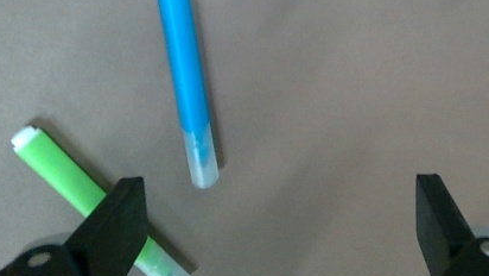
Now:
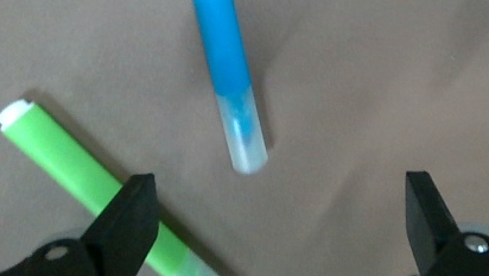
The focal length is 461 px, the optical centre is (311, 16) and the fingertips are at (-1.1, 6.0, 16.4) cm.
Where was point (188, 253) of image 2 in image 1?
[153, 245]
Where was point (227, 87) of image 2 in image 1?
[191, 125]
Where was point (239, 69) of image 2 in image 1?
[201, 112]
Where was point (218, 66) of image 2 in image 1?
[185, 109]
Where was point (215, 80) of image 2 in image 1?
[182, 119]
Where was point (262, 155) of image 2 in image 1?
[215, 174]
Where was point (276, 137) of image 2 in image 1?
[226, 159]
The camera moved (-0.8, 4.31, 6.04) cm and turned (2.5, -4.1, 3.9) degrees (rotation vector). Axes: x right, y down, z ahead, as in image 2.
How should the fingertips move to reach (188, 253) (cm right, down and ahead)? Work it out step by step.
In image 1: (153, 245)
Lens distortion: small
Without the rotation = (153, 245) rotated by (-2.5, 4.1, -3.9) degrees = (202, 275)
Shift in y = 275 - 253 = 22 px
Pixels from centre = 275 - 16 = 259 px
Depth = (focal length * move down - pixels from centre * move ahead) / shift = (461 * 4.31 - 259 * 6.04) / 22 = (1986.91 - 1564.36) / 22 = 422.55 / 22 = 19.2 cm
Right of the camera = (x - centre x) * depth / focal length = (188 - 311) * 19.2 / 461 = -5.1 cm
Down from the camera = (y - centre y) * depth / focal length = (253 - 16) * 19.2 / 461 = 9.9 cm
From the fingertips = (right, down, depth) - fingertips = (-5.1, 9.9, 19.2) - (-1.1, 6.0, 16.4) = (-4.0, 3.9, 2.8) cm
If I closed now, would that point be between the fingertips? no
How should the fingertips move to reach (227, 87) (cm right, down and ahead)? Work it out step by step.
In image 1: (191, 125)
Lens distortion: small
Without the rotation = (191, 125) rotated by (-2.5, 4.1, -3.9) degrees = (233, 151)
Shift in y = 151 - 87 = 64 px
Pixels from centre = 151 - 16 = 135 px
Depth = (focal length * move down - pixels from centre * move ahead) / shift = (461 * 4.31 - 135 * 6.04) / 64 = (1986.91 - 815.4) / 64 = 1171.51 / 64 = 18.3 cm
Right of the camera = (x - centre x) * depth / focal length = (227 - 311) * 18.3 / 461 = -3.3 cm
Down from the camera = (y - centre y) * depth / focal length = (87 - 16) * 18.3 / 461 = 2.8 cm
From the fingertips = (right, down, depth) - fingertips = (-3.3, 2.8, 18.3) - (-1.1, 6.0, 16.4) = (-2.2, -3.2, 1.9) cm
If I closed now, would that point be between the fingertips? no
